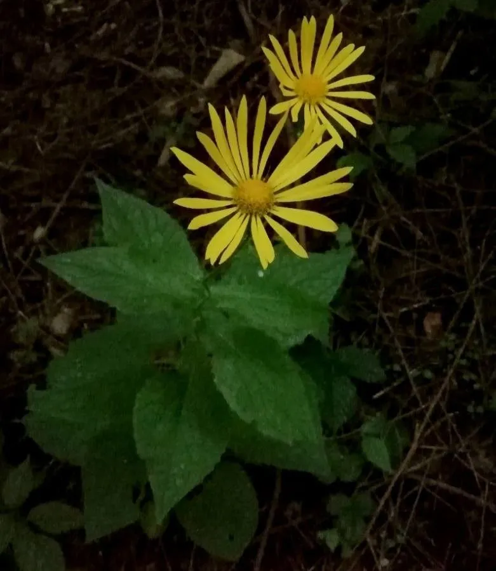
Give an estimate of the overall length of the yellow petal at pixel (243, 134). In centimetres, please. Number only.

2.9

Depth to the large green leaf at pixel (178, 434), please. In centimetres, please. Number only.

36.1

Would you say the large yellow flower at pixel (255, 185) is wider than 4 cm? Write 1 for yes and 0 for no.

1

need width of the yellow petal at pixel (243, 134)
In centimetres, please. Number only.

0.3

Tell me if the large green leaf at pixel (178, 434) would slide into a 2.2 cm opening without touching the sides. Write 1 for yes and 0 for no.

0

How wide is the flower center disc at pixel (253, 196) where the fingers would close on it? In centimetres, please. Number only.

1.4

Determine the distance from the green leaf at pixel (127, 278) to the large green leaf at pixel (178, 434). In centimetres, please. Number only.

5.8

